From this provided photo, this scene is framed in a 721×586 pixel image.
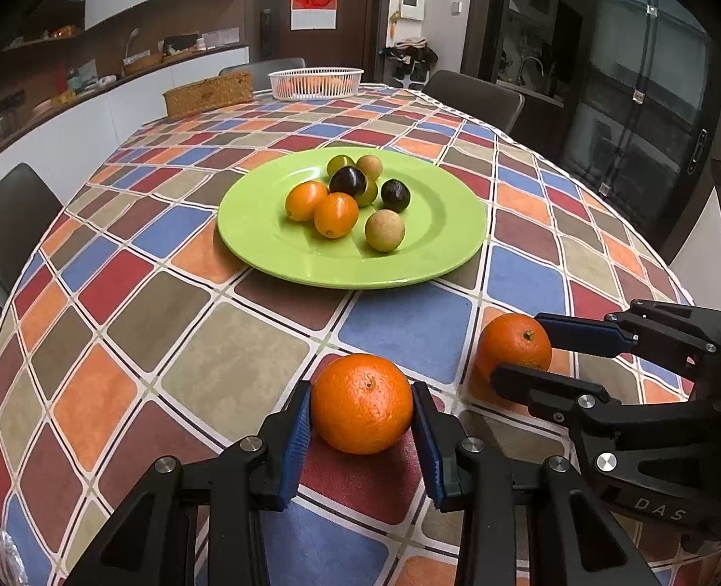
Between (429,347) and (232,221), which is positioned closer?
(429,347)

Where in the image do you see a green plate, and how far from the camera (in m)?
[427,255], 0.187 m

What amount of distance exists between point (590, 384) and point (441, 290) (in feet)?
0.381

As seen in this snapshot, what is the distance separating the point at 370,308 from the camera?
0.573 feet

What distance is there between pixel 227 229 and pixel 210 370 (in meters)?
0.102

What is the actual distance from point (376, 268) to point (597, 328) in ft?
0.418

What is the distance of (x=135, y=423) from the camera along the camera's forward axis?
4.45 inches

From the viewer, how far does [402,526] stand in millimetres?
95

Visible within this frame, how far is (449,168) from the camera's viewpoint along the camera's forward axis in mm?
335

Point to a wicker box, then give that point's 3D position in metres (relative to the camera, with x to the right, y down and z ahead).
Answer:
(208, 95), at (-0.405, -0.541, 0.589)

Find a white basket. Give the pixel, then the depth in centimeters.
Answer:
(315, 83), 60.3 centimeters

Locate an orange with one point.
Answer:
(361, 403)

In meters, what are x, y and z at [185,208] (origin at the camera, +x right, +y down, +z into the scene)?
(-0.175, -0.088, 0.253)

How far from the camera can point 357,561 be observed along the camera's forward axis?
8.3 cm

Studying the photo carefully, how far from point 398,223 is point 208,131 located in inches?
19.18

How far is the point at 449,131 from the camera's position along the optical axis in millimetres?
469

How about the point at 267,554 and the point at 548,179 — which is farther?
the point at 548,179

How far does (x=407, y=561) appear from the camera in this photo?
8.3 centimetres

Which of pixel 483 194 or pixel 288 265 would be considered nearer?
pixel 288 265

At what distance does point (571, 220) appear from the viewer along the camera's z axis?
288 millimetres

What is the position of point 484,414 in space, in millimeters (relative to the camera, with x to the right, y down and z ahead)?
(63, 60, 131)
